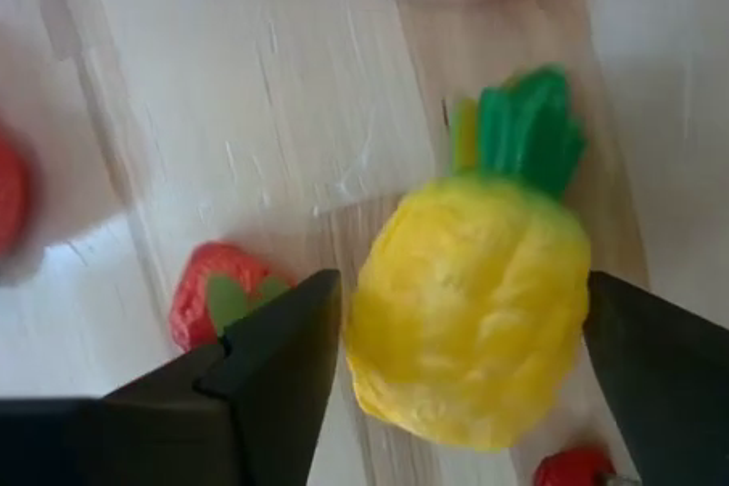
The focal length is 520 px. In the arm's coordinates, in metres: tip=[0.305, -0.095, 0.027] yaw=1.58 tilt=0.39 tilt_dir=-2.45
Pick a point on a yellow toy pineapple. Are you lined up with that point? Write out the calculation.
Yellow toy pineapple: pixel (469, 309)
Going straight down, the gripper lands at: (463, 292)
Offset right in the picture ≈ 0.004 m
Offset up in the picture ≈ 0.001 m
Picture right, in the arm's axes = (cos(yaw), sin(yaw)) = (cos(1.58), sin(1.58)) = (-0.009, 1.000)
Picture up, in the arm's axes = (-sin(yaw), cos(yaw)) = (-1.000, -0.009)
Move = offset right × picture right + offset up × picture up = 0.004 × (-0.009, 1.000) + 0.001 × (-1.000, -0.009) = (-0.001, 0.004) m
New position = tip + move = (0.305, -0.095) + (-0.001, 0.004) = (0.304, -0.091) m
Length of the move = √((-0.001)² + 0.004²) = 0.004 m
Lined up (within 0.02 m)? 0.004 < 0.02, so yes
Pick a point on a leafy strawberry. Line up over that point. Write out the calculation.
Leafy strawberry: pixel (229, 284)
Going straight down, the gripper lands at: (463, 292)
Offset right in the picture ≈ -0.056 m
Offset up in the picture ≈ 0.000 m
Picture right, in the arm's axes = (cos(yaw), sin(yaw)) = (cos(1.58), sin(1.58)) = (-0.009, 1.000)
Picture up, in the arm's axes = (-sin(yaw), cos(yaw)) = (-1.000, -0.009)
Move = offset right × picture right + offset up × picture up = -0.056 × (-0.009, 1.000) + 0.000 × (-1.000, -0.009) = (0.001, -0.056) m
New position = tip + move = (0.305, -0.095) + (0.001, -0.056) = (0.306, -0.151) m
Length of the move = √(0.001² + (-0.056)²) = 0.056 m
Lined up already (within 0.02 m)? 0.056 ≥ 0.02, so no
